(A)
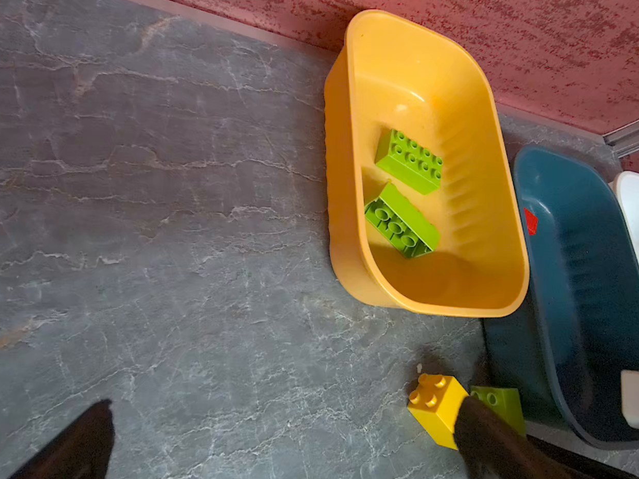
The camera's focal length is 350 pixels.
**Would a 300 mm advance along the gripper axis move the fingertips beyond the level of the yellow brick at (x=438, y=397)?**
Yes.

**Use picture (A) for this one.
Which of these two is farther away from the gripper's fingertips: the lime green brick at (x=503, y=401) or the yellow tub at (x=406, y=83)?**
yellow tub

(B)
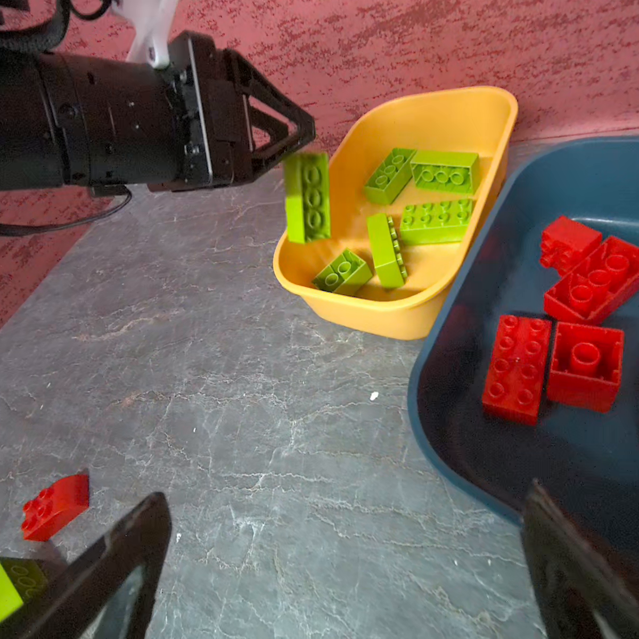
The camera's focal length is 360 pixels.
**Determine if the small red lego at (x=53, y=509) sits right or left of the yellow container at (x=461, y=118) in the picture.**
left

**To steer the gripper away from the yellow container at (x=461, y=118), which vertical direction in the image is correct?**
down

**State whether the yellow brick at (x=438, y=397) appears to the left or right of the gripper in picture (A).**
right

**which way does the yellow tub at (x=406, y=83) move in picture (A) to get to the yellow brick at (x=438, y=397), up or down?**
down

